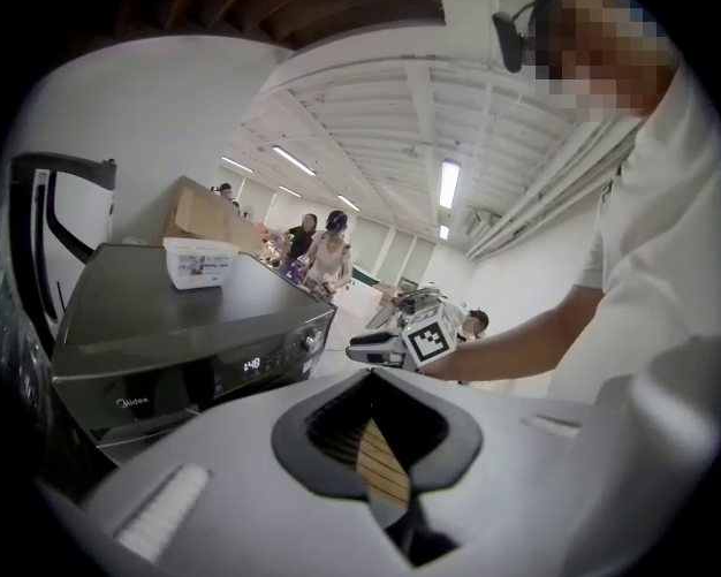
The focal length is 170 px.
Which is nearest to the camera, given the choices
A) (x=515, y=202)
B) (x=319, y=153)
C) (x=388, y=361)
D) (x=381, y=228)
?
(x=388, y=361)

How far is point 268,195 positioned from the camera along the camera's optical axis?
4606 mm

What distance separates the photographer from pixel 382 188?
3.606 meters

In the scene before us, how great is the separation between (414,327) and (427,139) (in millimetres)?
2209

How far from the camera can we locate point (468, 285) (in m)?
4.037

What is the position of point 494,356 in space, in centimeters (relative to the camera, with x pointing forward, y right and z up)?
(23.5, 22.2, -11.5)

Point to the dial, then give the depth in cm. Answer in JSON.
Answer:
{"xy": [309, 338], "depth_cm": 41.8}

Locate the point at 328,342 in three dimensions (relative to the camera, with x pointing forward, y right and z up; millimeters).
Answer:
(2431, -459, -784)

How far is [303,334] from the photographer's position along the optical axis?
400mm

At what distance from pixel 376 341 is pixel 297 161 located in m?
4.109

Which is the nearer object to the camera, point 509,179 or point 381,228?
point 509,179

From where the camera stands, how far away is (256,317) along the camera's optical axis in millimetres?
329

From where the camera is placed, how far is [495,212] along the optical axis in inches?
93.25

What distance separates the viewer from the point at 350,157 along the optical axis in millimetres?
2782

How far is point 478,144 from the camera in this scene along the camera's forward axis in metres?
1.193

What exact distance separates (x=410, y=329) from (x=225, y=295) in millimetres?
406

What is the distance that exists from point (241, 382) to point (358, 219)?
500.2 cm

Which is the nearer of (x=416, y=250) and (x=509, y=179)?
(x=509, y=179)
